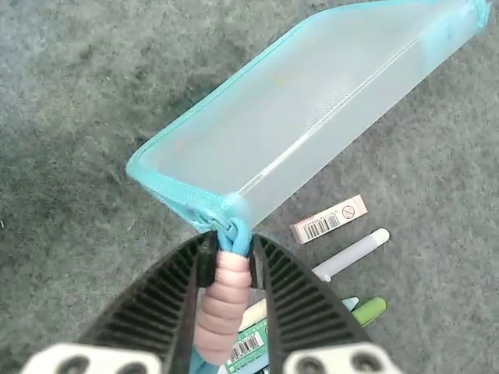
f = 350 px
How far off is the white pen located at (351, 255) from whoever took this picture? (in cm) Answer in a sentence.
The white pen located at (351, 255) has a depth from the camera of 27.4 cm.
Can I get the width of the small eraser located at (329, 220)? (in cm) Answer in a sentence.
To fit around the small eraser located at (329, 220), the fingers should spread 1.6 cm.
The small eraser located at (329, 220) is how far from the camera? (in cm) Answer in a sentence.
From where the picture was taken, the small eraser located at (329, 220) is about 26.6 cm away.
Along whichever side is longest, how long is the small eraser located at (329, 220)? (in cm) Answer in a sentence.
The length of the small eraser located at (329, 220) is about 6.1 cm.
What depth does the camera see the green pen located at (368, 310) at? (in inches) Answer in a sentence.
The green pen located at (368, 310) appears at a camera distance of 10.8 in.
